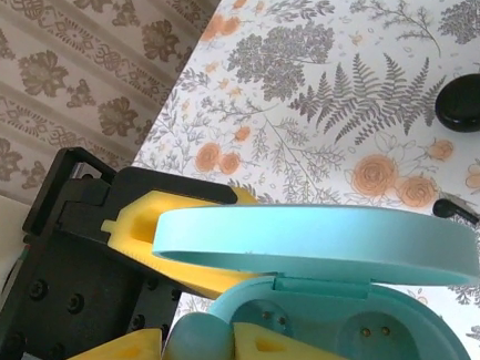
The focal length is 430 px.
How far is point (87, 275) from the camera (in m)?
0.143
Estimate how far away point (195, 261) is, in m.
0.098
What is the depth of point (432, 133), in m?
0.369
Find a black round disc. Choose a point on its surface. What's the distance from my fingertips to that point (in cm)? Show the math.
Where the fingertips would meet: pixel (196, 347), depth: about 9.3 cm
Black round disc: pixel (471, 102), depth: about 33.7 cm
Ahead = object depth - fingertip depth = 33.7 - 9.3 = 24.4 cm
Right of the fingertips: about 22.0 cm
Down from the fingertips: about -9.9 cm
Distance = sqrt(ahead^2 + right^2 + down^2) = sqrt(24.4^2 + 22.0^2 + (-9.9)^2) = 34.3 cm
